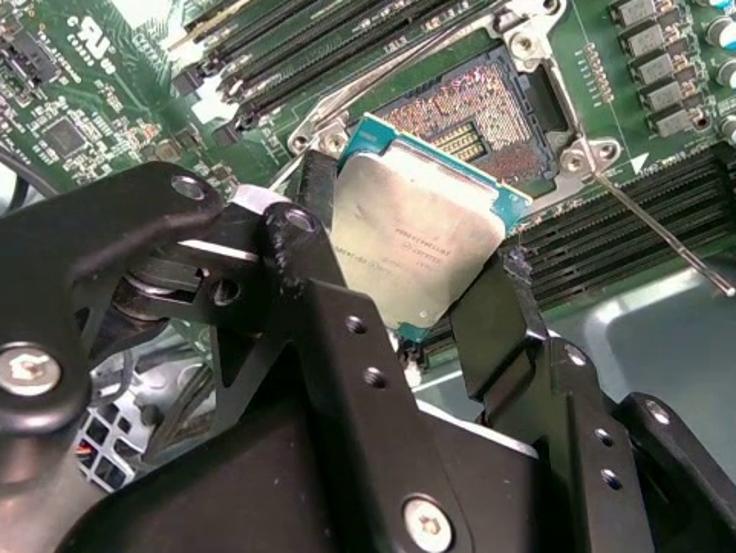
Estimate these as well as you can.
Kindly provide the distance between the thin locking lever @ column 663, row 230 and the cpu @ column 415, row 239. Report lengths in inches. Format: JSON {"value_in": 5.2}
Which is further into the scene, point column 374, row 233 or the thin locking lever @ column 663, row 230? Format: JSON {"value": "thin locking lever @ column 663, row 230"}
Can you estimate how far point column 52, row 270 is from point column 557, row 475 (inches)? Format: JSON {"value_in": 2.9}
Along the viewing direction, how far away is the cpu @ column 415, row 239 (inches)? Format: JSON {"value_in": 5.6}
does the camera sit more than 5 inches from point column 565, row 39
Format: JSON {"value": true}
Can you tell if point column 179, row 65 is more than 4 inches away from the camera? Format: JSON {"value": true}
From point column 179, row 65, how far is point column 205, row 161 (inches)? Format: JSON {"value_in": 1.4}
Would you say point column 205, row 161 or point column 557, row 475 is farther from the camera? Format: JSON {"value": "point column 205, row 161"}
